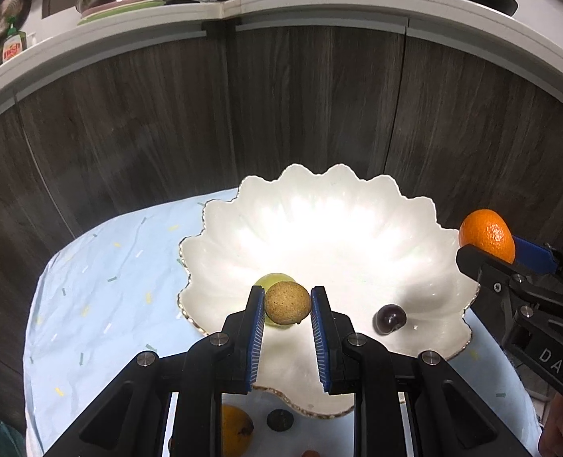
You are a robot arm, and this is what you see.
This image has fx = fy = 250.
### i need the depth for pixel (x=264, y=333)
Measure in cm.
21.2 centimetres or so.

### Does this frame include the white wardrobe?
no

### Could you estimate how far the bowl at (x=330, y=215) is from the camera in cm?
31.3 centimetres, roughly.

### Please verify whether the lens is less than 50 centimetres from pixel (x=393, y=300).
yes

